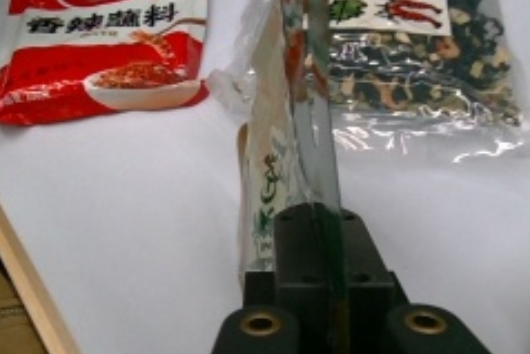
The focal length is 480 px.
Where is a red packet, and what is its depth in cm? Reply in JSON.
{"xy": [108, 7], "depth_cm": 36.7}
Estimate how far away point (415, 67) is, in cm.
28.7
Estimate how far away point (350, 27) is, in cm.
30.3
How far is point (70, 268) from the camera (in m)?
0.261
